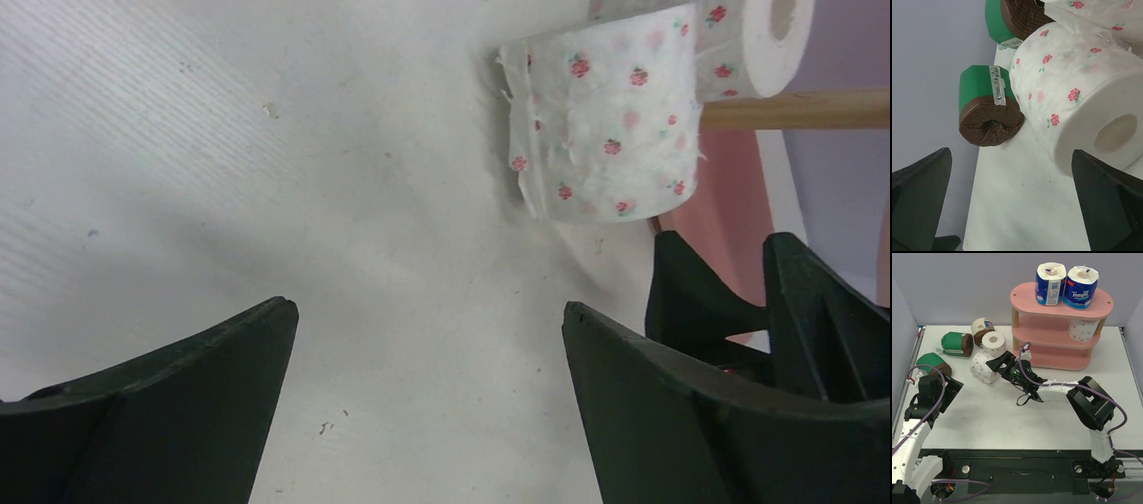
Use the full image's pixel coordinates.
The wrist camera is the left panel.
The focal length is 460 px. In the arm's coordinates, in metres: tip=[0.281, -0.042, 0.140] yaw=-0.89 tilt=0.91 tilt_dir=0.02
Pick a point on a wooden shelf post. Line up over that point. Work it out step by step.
Wooden shelf post: at (809, 107)
Spot straight below the gripper: (290, 248)
Offset right in the picture ≈ 0.368 m
Offset up in the picture ≈ 0.089 m
Picture right, in the arm's axes = (cos(yaw), sin(yaw)) = (cos(-0.89), sin(-0.89)) = (0.629, -0.777)
Picture up, in the arm's axes = (-sin(yaw), cos(yaw)) = (0.777, 0.629)
Move = offset right × picture right + offset up × picture up = 0.368 × (0.629, -0.777) + 0.089 × (0.777, 0.629) = (0.301, -0.230) m
New position = tip + move = (0.281, -0.042) + (0.301, -0.230) = (0.582, -0.272) m
Length of the move = √(0.301² + (-0.230)²) = 0.379 m
Already lined up (within 0.02 m)? 0.379 ≥ 0.02, so no
